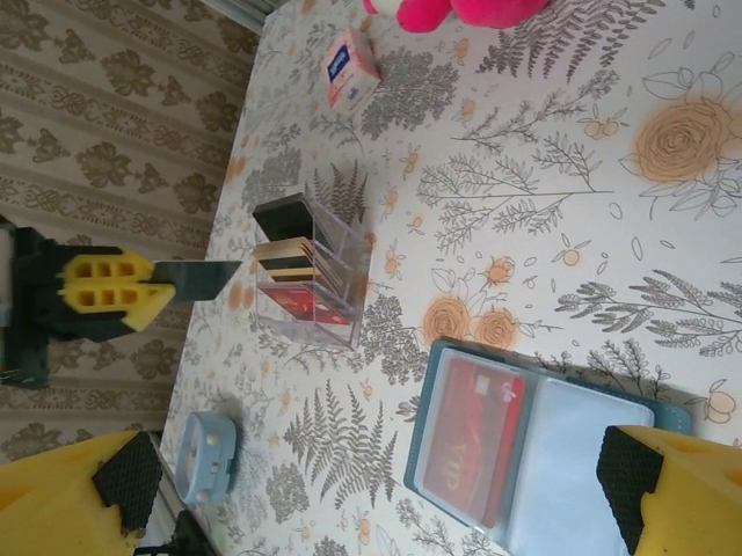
Of the small white-and-red packet and the red card at (470,438), the more distant from the viewpoint is the small white-and-red packet.
The picture puts the thin card at (199,276) at a depth of 30.8 cm.
The estimated length of the small white-and-red packet is 8.0 cm.
